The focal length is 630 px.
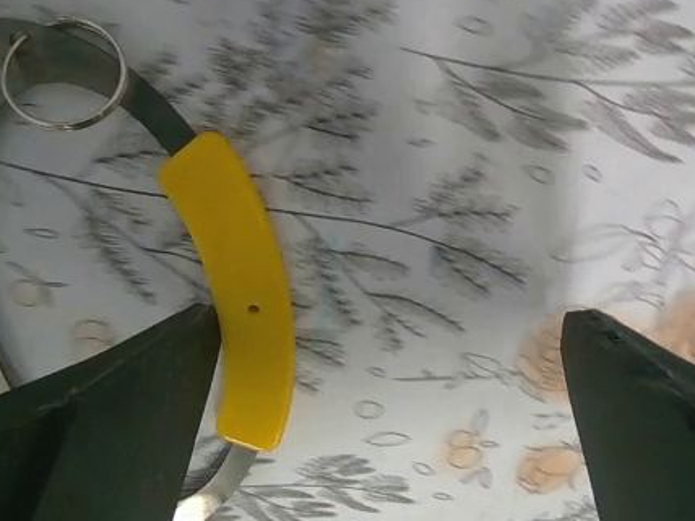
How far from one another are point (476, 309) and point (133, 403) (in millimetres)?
84

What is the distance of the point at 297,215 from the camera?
0.475ft

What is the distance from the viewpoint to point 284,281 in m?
0.148

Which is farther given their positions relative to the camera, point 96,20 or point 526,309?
point 526,309

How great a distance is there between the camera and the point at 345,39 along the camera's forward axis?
130mm

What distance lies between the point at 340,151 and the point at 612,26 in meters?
0.065

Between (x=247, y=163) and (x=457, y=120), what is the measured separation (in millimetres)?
47

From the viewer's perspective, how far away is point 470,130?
139 millimetres

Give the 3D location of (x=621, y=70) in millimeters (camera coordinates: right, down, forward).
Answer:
(61, -42, 134)

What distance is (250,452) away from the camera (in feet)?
0.560

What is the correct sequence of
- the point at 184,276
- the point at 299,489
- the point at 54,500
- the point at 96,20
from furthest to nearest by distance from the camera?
the point at 299,489
the point at 184,276
the point at 96,20
the point at 54,500

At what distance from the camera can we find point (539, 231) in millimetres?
149

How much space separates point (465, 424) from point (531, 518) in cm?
4.3

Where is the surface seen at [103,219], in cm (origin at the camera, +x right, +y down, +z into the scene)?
(-5.4, -0.9, 14.4)

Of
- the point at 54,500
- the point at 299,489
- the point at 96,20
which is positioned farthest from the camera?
the point at 299,489

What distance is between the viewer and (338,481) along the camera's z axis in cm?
17.7

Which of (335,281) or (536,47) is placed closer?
(536,47)

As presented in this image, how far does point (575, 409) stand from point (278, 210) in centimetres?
8.5

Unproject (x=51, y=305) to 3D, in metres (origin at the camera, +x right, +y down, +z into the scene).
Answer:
(-0.068, 0.010, 0.151)

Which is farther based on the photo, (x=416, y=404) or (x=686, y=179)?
(x=416, y=404)

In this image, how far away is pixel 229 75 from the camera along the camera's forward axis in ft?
0.434

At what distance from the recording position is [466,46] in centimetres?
13.1

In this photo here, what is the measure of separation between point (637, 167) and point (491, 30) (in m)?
0.049
